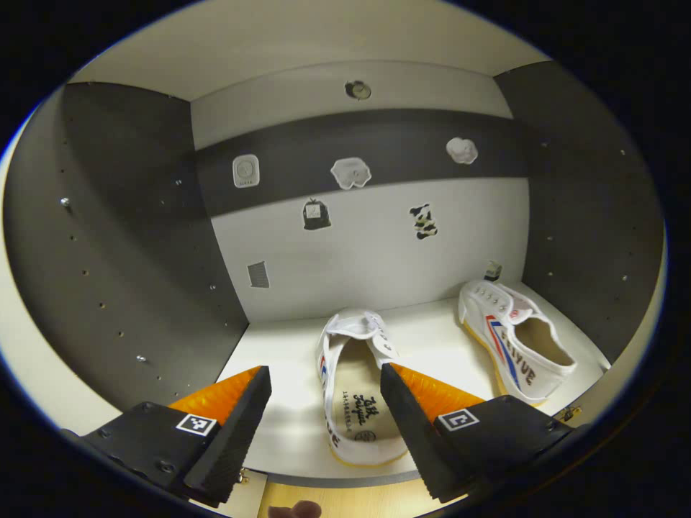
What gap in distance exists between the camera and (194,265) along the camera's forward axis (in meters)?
0.227

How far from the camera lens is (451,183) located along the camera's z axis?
261 mm

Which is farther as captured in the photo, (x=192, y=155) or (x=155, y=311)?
(x=192, y=155)

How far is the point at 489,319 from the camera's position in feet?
0.711

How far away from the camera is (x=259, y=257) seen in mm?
292

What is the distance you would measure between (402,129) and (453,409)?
299 mm

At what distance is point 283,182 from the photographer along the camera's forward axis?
9.97 inches

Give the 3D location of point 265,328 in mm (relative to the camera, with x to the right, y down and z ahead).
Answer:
(-123, 125, 331)

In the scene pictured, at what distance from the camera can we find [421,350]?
26.0 centimetres

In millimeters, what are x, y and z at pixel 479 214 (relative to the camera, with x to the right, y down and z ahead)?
(189, -70, 277)

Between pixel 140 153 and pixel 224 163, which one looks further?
pixel 224 163

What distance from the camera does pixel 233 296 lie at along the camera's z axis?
1.014 feet

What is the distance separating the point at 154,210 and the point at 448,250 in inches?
14.13

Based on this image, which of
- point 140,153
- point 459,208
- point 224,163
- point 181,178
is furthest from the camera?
point 459,208

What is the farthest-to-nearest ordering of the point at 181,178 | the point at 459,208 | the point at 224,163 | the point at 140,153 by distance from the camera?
the point at 459,208, the point at 224,163, the point at 181,178, the point at 140,153

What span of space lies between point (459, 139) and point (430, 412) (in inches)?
12.52

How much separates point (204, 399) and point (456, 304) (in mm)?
352

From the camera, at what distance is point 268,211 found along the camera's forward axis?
26.7cm

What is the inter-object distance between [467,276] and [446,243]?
77mm

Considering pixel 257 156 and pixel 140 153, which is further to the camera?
pixel 257 156

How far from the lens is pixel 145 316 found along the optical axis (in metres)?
0.135

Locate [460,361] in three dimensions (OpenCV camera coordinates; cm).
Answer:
(14.1, 13.6, 22.5)

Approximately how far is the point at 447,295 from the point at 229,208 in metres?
0.344
